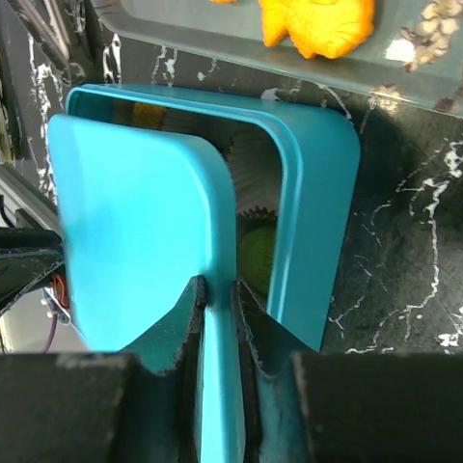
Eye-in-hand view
As the wrist camera sees it, which direction, right or left, takes the gripper away from contact with the orange fish-shaped cookie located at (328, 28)? Left
Compared with the spot now at the image centre, does the orange fish-shaped cookie slip out of the picture later or earlier when the camera turns right? Later
